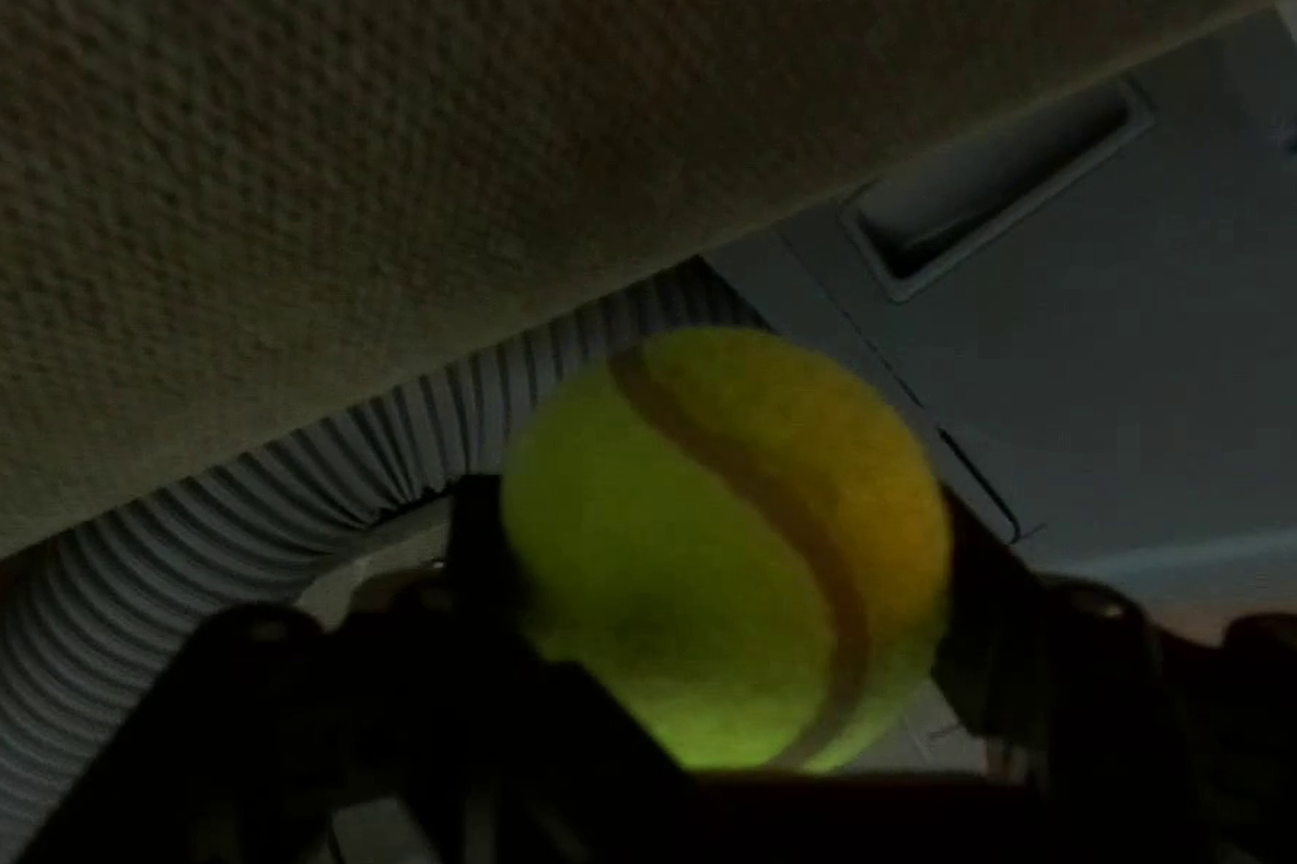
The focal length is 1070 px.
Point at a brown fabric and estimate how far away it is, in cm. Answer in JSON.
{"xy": [60, 179], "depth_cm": 11.4}
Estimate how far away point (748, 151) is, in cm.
16.2
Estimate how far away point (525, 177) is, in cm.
14.5
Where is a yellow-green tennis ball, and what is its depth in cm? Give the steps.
Position in the image: (725, 516)
Opposite edges: (551, 398), (916, 686)
Apparent size = sqrt((916 - 551)**2 + (686 - 398)**2) = 465 px
Physical size ~ 6.0 cm
Distance from the camera = focal length * physical size / apparent size = 1070 * 6.0 / 465 = 13.8 cm
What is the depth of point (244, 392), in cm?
16.8
